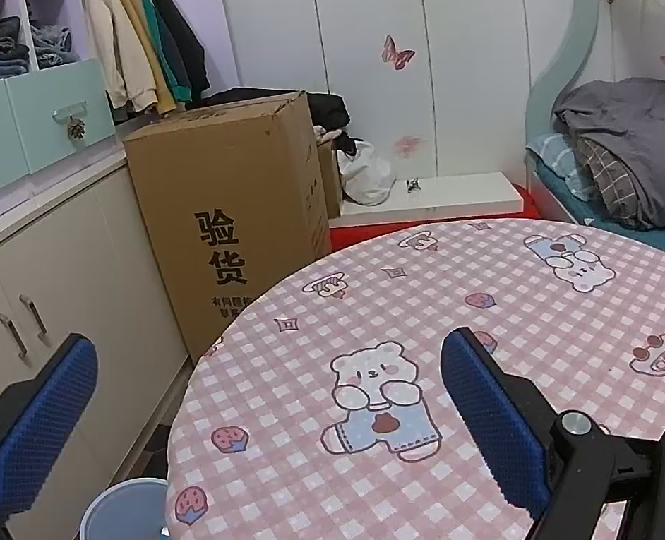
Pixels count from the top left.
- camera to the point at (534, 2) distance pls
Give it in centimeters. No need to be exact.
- 128cm
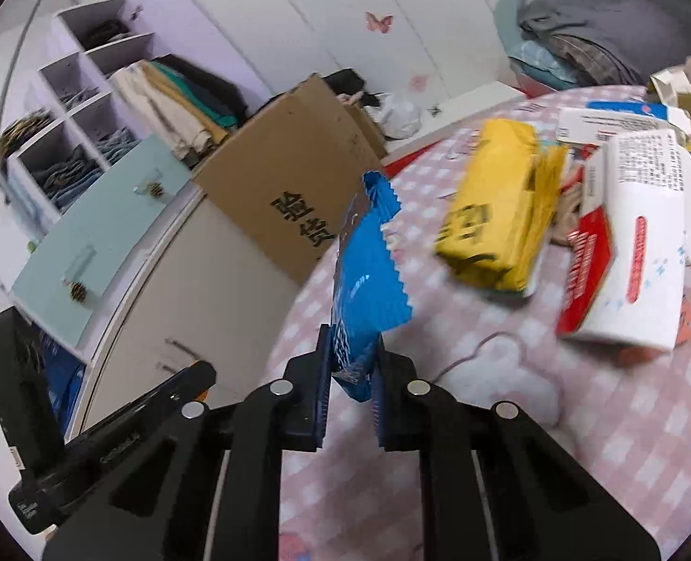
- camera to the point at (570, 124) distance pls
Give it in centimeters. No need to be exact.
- 14cm
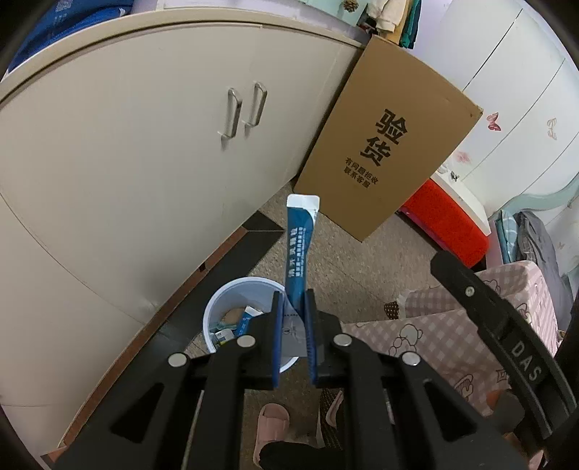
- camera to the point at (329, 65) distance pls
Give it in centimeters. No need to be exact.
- 47cm
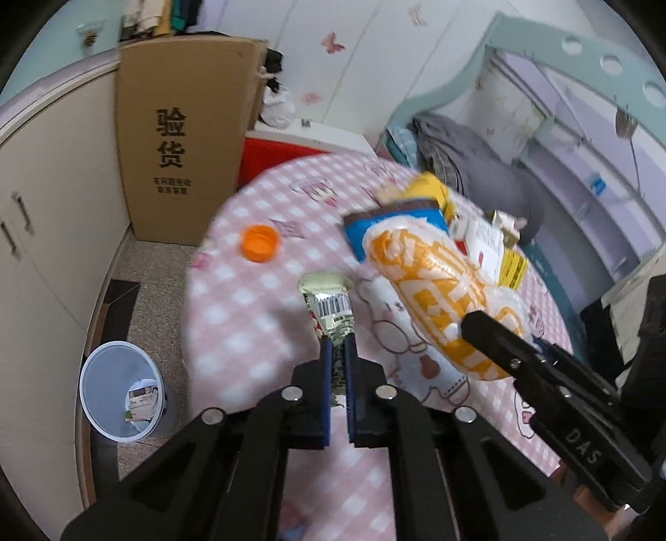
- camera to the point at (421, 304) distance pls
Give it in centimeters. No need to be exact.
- 13cm
